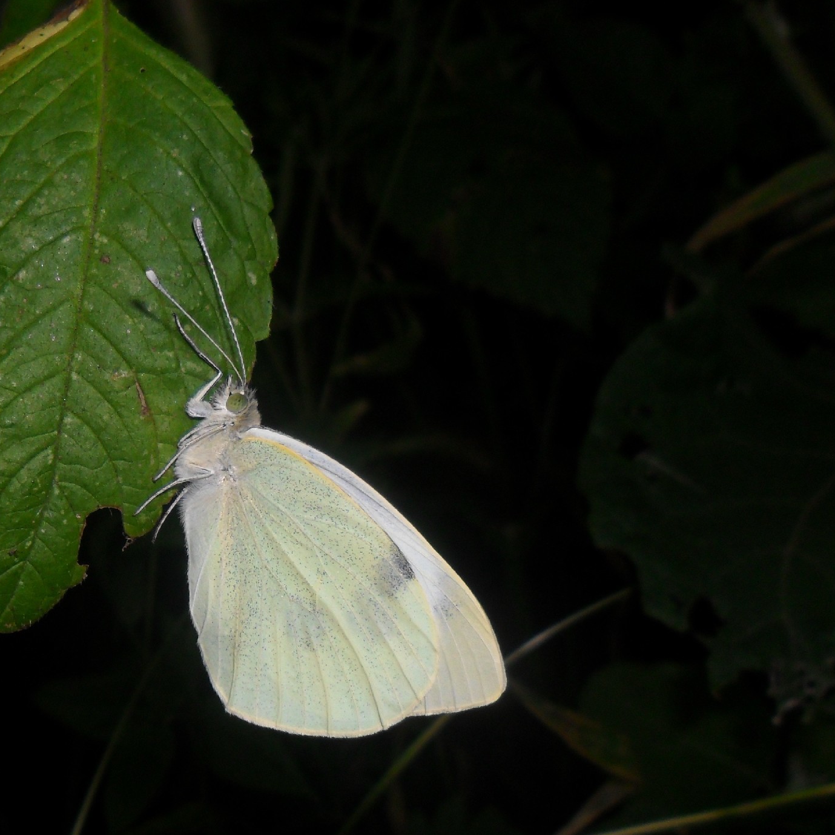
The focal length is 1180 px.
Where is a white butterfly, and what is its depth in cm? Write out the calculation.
Location: (313, 575)
Opposite edges: (146, 273), (411, 710)
Span in the image = √((411 − 146)² + (710 − 273)²) = 511 px
True span ≈ 4.9 cm
Distance from the camera = focal length × true span ÷ span in the image = 1180 × 4.9 ÷ 511 = 11.3 cm
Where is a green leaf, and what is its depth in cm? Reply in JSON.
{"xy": [769, 505], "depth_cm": 13.0}
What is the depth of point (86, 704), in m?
0.13
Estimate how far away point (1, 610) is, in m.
0.07
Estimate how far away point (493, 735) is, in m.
0.16
